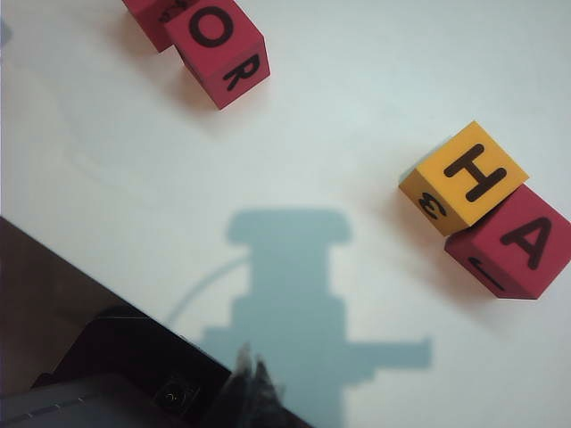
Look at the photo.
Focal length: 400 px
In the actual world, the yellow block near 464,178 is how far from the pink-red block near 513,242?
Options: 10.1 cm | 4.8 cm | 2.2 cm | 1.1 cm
4.8 cm

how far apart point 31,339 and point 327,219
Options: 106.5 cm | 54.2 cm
106.5 cm

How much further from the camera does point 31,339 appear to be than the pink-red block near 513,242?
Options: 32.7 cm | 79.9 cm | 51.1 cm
79.9 cm

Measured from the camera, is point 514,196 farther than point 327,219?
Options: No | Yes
No

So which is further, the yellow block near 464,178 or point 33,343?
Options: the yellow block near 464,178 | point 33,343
point 33,343

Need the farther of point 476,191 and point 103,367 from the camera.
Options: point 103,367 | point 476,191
point 103,367

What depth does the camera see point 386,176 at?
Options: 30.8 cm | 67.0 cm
30.8 cm

